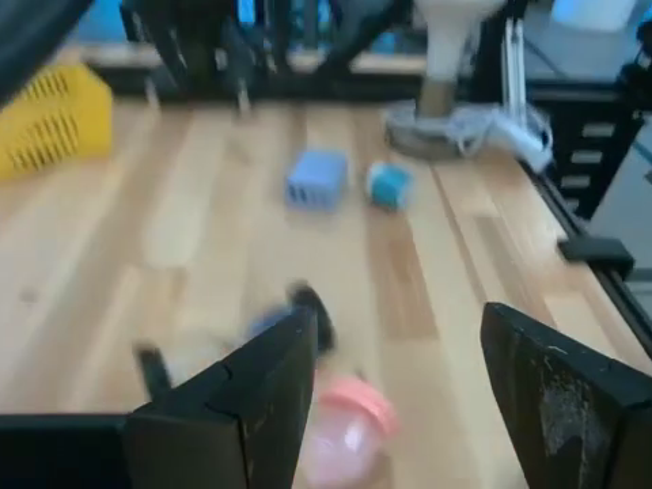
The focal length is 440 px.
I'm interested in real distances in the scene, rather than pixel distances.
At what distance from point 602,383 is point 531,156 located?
439 millimetres

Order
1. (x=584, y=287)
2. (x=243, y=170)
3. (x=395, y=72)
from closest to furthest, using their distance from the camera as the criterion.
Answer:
(x=584, y=287) < (x=243, y=170) < (x=395, y=72)

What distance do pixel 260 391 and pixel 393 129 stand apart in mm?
448

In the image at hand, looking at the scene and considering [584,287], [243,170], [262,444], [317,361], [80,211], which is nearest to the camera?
[262,444]

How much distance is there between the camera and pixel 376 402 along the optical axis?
8.48 inches

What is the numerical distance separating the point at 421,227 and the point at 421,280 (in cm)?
6.4

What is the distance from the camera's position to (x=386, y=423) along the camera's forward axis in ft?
0.706

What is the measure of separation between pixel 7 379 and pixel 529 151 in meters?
0.471

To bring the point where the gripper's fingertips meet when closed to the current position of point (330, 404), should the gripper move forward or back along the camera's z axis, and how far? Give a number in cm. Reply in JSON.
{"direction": "forward", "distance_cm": 11.3}

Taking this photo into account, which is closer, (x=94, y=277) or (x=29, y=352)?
(x=29, y=352)

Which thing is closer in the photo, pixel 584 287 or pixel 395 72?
pixel 584 287

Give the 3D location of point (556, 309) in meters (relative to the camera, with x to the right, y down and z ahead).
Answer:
(0.170, 0.048, 0.309)

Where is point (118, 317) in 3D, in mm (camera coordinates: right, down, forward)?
(-138, 49, 305)

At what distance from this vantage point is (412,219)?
387 millimetres

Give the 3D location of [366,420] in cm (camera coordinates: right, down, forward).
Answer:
(2.0, 8.6, 21.3)

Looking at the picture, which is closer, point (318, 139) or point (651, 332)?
point (651, 332)

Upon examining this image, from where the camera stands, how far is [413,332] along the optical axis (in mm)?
295

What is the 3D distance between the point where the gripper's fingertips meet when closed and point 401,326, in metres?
0.196

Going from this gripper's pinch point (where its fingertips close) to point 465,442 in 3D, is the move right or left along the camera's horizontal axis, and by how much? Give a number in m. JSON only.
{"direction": "right", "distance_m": 0.058}

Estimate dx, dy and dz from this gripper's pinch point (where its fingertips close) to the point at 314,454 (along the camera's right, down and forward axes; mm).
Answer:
(-25, 79, 100)

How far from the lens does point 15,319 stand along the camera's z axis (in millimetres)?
303

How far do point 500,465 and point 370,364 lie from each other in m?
0.093

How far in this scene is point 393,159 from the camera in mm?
464

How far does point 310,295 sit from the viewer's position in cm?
26.3

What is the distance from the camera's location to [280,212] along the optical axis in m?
0.392

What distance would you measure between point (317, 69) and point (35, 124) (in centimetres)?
30.0

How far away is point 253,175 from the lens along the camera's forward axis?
0.436m
